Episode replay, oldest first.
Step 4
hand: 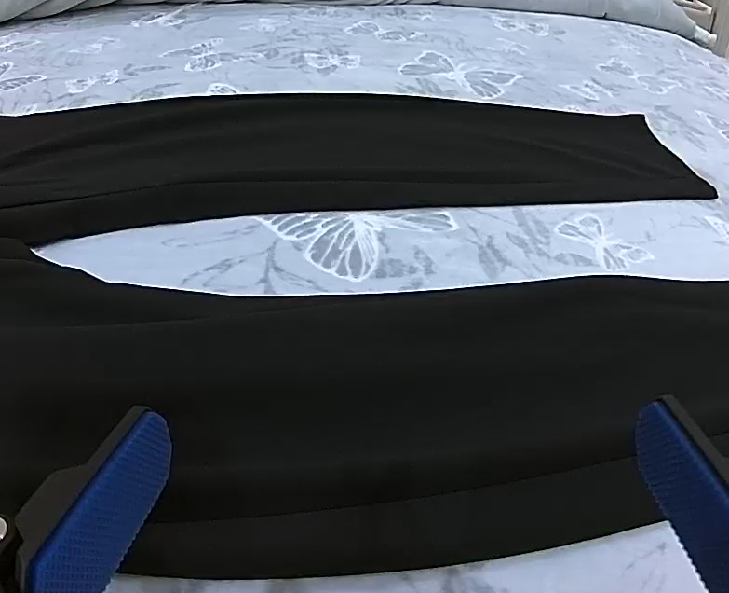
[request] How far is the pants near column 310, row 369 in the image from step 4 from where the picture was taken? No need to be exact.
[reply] 26 centimetres
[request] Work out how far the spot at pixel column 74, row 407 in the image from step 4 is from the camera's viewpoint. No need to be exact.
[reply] 23 centimetres
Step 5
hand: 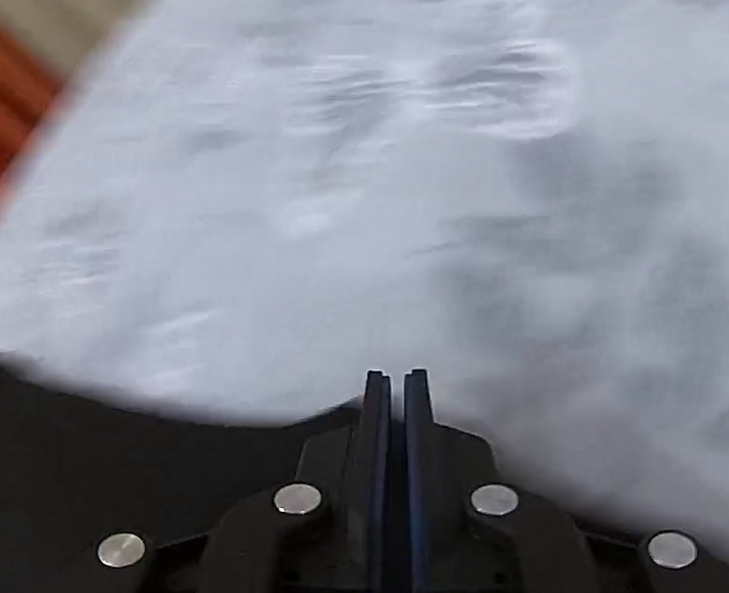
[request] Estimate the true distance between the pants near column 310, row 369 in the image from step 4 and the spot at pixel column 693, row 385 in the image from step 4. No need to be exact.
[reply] 20 centimetres
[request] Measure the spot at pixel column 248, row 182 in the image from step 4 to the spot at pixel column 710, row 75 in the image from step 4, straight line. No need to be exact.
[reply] 79 centimetres
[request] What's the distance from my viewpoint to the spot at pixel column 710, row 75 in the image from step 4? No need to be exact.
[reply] 76 centimetres
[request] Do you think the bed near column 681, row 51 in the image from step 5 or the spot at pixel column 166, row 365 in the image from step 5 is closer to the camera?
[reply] The bed near column 681, row 51 in the image from step 5
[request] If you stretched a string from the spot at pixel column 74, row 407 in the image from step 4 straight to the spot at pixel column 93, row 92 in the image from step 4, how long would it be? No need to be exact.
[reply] 43 centimetres
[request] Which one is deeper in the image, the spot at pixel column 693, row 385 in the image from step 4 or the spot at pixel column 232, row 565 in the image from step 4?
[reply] The spot at pixel column 693, row 385 in the image from step 4
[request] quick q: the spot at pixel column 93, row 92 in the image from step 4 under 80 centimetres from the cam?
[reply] Yes
